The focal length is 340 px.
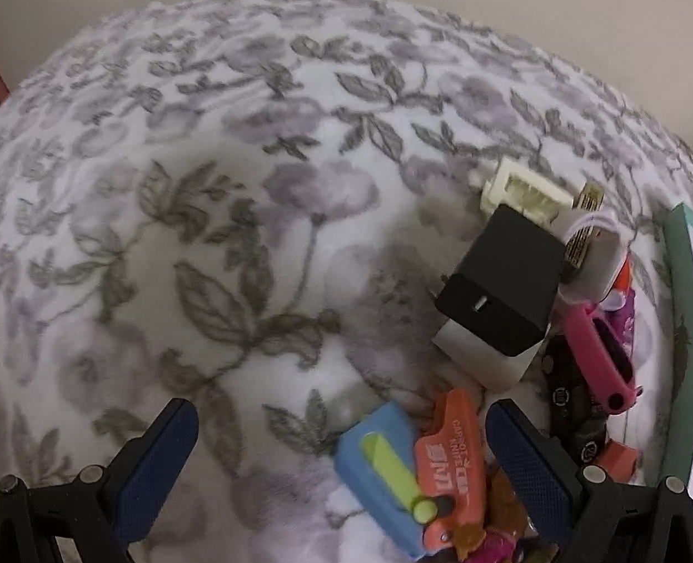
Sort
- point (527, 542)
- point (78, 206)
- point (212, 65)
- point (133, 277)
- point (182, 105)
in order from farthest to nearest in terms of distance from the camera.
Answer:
point (212, 65), point (182, 105), point (78, 206), point (133, 277), point (527, 542)

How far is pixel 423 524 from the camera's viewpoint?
0.110 meters

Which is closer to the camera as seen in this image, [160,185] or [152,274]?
[152,274]

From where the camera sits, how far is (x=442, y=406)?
0.130 m

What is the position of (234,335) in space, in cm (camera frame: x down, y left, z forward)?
(2.5, 5.4, 15.6)

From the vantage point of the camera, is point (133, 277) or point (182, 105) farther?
point (182, 105)

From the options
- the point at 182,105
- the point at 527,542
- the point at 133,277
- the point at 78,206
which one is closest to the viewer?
the point at 527,542

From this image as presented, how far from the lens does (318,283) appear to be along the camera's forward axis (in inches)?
6.64

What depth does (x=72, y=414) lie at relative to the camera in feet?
0.438

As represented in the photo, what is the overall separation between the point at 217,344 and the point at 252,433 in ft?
0.150

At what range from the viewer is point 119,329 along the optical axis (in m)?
0.154

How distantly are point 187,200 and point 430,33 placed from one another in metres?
0.296

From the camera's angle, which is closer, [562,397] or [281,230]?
[562,397]

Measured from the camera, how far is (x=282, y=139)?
8.18 inches

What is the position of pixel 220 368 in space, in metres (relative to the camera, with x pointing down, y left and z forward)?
(0.040, 0.060, 0.150)

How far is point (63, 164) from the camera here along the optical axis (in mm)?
207

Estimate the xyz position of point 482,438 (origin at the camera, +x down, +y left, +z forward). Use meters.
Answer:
(0.073, -0.065, 0.140)

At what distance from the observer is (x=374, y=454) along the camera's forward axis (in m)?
0.123

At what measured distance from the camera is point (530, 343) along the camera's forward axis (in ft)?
0.372

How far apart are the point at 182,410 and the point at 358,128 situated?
0.642 ft

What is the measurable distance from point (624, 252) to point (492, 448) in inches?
5.23

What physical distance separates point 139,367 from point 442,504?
0.514 feet

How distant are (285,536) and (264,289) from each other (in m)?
0.119
